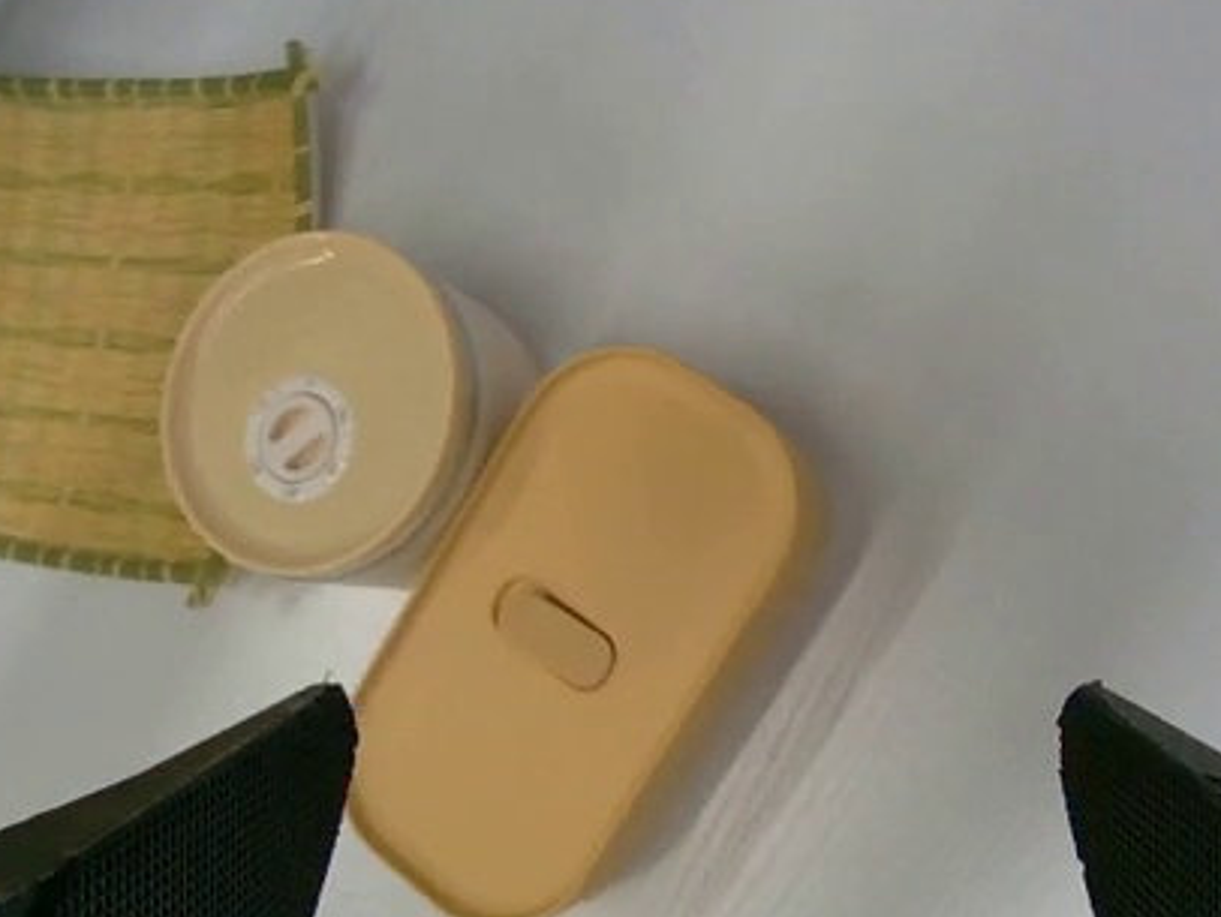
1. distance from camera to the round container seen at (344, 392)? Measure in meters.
roughly 0.384 m
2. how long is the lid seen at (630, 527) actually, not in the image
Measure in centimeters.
roughly 18.6 cm
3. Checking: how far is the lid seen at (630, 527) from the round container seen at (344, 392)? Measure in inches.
roughly 4.1 in
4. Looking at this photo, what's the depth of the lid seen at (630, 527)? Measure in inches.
roughly 14.6 in
